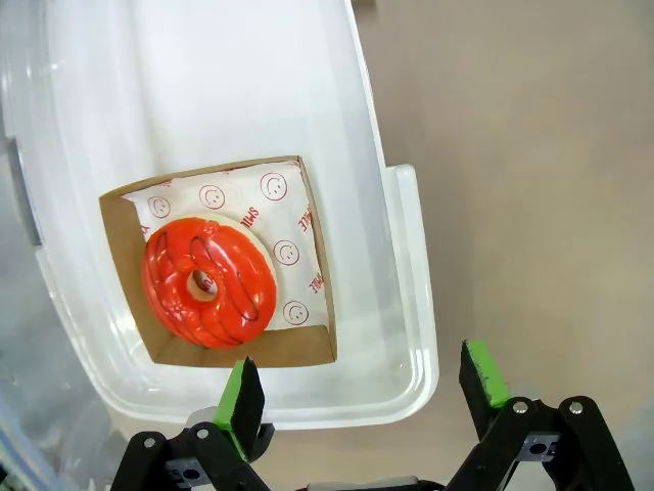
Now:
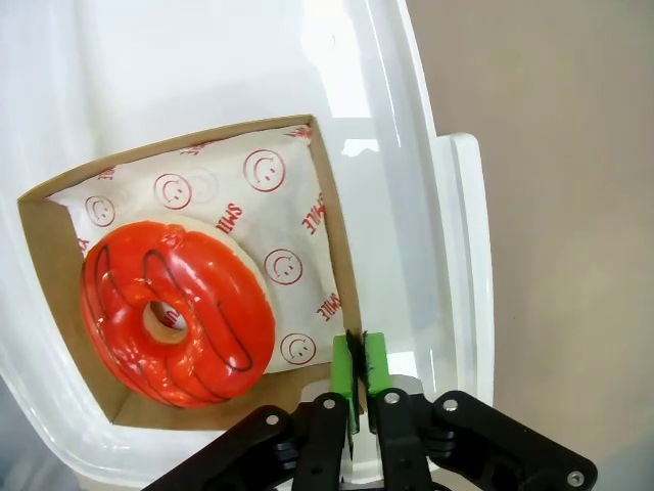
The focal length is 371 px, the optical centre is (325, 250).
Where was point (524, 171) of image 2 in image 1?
[467, 190]
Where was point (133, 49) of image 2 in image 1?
[183, 95]
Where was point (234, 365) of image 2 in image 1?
[247, 317]
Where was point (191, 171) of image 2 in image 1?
[225, 184]
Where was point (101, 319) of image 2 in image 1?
[157, 281]
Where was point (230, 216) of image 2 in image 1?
[250, 215]
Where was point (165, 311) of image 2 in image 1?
[202, 280]
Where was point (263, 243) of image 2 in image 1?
[272, 235]
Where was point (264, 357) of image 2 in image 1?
[267, 313]
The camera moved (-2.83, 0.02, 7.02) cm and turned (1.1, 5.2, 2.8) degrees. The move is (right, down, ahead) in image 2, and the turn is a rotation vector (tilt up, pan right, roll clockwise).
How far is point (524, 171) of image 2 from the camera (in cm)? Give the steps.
Match in image 1: (467, 190)
Lens distortion: too large to triangulate
Depth ≈ 15.8 cm
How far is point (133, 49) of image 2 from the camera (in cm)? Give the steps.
Match in image 1: (183, 95)
Lens distortion: too large to triangulate
Depth ≈ 13.6 cm
